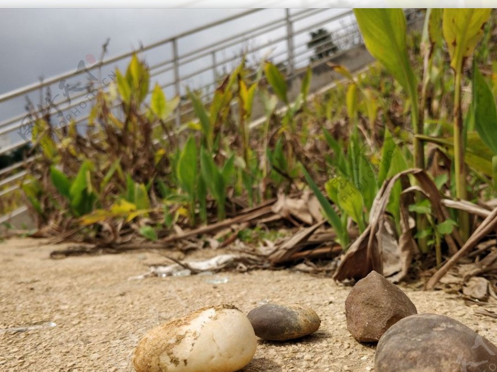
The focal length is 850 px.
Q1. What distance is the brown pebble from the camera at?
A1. About 49.9cm

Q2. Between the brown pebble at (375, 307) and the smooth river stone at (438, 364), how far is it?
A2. About 8.2cm

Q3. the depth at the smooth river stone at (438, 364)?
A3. About 42.4cm

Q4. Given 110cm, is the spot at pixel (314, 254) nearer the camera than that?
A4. Yes

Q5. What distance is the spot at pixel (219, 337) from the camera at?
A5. About 46.5cm

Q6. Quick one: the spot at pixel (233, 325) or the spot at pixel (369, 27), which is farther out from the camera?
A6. The spot at pixel (369, 27)

